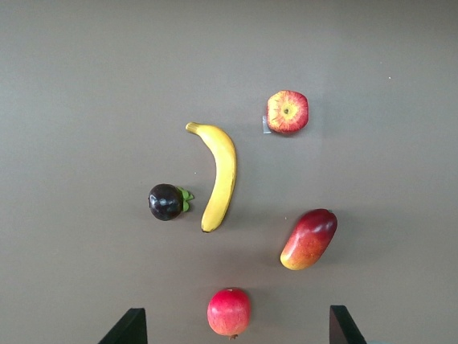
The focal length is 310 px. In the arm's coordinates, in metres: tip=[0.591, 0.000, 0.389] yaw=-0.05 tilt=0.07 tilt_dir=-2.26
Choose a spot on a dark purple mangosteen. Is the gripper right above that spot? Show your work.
Dark purple mangosteen: at (166, 202)
Where the gripper would land: (263, 198)
Error right in the picture ≈ -0.157 m
Error up in the picture ≈ 0.004 m
Picture right, in the arm's axes = (cos(yaw), sin(yaw)) = (cos(-0.05), sin(-0.05)) = (0.999, -0.050)
Picture up, in the arm's axes = (-sin(yaw), cos(yaw)) = (0.050, 0.999)
Move = error right · picture right + error up · picture up = -0.157 · (0.999, -0.050) + 0.004 · (0.050, 0.999) = (-0.157, 0.012) m
New position = tip + move = (0.591, 0.000) + (-0.157, 0.012) = (0.434, 0.012) m
Distance to move = √((-0.157)² + 0.012²) = 0.157 m
Lined up (within 0.02 m)? 0.157 ≥ 0.02, so no
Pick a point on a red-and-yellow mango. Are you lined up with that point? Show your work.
Red-and-yellow mango: at (309, 238)
Where the gripper would land: (263, 198)
Error right in the picture ≈ 0.076 m
Error up in the picture ≈ -0.058 m
Picture right, in the arm's axes = (cos(yaw), sin(yaw)) = (cos(-0.05), sin(-0.05)) = (0.999, -0.050)
Picture up, in the arm's axes = (-sin(yaw), cos(yaw)) = (0.050, 0.999)
Move = error right · picture right + error up · picture up = 0.076 · (0.999, -0.050) + (-0.058) · (0.050, 0.999) = (0.073, -0.062) m
New position = tip + move = (0.591, 0.000) + (0.073, -0.062) = (0.664, -0.062) m
Distance to move = √(0.073² + (-0.062)²) = 0.096 m
Lined up (within 0.02 m)? 0.096 ≥ 0.02, so no
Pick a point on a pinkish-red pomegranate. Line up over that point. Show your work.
Pinkish-red pomegranate: at (229, 310)
Where the gripper would land: (263, 198)
Error right in the picture ≈ -0.059 m
Error up in the picture ≈ -0.181 m
Picture right, in the arm's axes = (cos(yaw), sin(yaw)) = (cos(-0.05), sin(-0.05)) = (0.999, -0.050)
Picture up, in the arm's axes = (-sin(yaw), cos(yaw)) = (0.050, 0.999)
Move = error right · picture right + error up · picture up = -0.059 · (0.999, -0.050) + (-0.181) · (0.050, 0.999) = (-0.068, -0.178) m
New position = tip + move = (0.591, 0.000) + (-0.068, -0.178) = (0.523, -0.178) m
Distance to move = √((-0.068)² + (-0.178)²) = 0.191 m
Lined up to begin with (within 0.02 m)? 0.191 ≥ 0.02, so no
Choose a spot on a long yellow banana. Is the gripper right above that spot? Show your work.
Long yellow banana: at (218, 172)
Where the gripper would land: (263, 198)
Error right in the picture ≈ -0.073 m
Error up in the picture ≈ 0.050 m
Picture right, in the arm's axes = (cos(yaw), sin(yaw)) = (cos(-0.05), sin(-0.05)) = (0.999, -0.050)
Picture up, in the arm's axes = (-sin(yaw), cos(yaw)) = (0.050, 0.999)
Move = error right · picture right + error up · picture up = -0.073 · (0.999, -0.050) + 0.050 · (0.050, 0.999) = (-0.070, 0.054) m
New position = tip + move = (0.591, 0.000) + (-0.070, 0.054) = (0.521, 0.054) m
Distance to move = √((-0.070)² + 0.054²) = 0.088 m
Lined up (within 0.02 m)? 0.088 ≥ 0.02, so no
